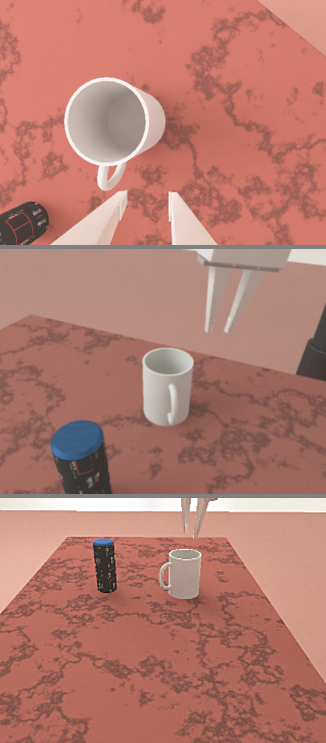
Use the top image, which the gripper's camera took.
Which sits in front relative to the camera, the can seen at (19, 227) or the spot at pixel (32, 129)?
the can seen at (19, 227)
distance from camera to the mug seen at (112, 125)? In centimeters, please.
approximately 33.2 centimeters
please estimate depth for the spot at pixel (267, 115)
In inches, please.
approximately 12.1 inches
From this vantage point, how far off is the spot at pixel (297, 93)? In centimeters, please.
approximately 30.1 centimeters
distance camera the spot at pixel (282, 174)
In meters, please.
approximately 0.304 meters
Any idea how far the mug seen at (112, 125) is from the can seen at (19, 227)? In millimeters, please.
approximately 165 millimeters
